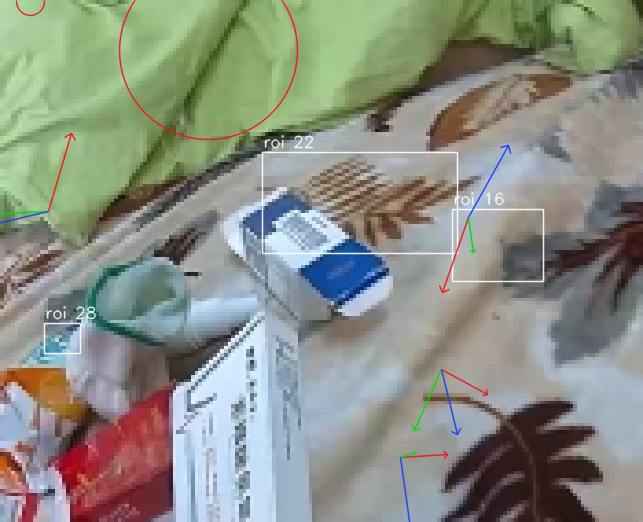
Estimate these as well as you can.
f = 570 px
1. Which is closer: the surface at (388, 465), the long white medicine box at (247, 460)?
The long white medicine box at (247, 460).
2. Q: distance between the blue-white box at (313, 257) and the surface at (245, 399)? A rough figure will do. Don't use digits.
Fifteen centimetres.
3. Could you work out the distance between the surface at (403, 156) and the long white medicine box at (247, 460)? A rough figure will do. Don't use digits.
Thirty-four centimetres.
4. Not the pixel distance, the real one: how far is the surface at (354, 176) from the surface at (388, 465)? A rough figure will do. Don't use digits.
Twenty-seven centimetres.
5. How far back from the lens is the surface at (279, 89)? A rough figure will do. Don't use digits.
Fifty-seven centimetres.
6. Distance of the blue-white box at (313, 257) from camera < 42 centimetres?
Yes.
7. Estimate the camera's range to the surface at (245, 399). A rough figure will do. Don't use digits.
Fourteen centimetres.
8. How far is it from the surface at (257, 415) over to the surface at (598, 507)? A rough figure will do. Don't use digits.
Eleven centimetres.
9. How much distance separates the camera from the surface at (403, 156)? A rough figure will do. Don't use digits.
Forty-three centimetres.
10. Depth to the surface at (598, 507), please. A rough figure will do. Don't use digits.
Fifteen centimetres.
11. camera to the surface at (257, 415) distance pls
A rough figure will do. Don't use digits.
Thirteen centimetres.
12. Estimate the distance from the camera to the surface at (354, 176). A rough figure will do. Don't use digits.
Forty-three centimetres.
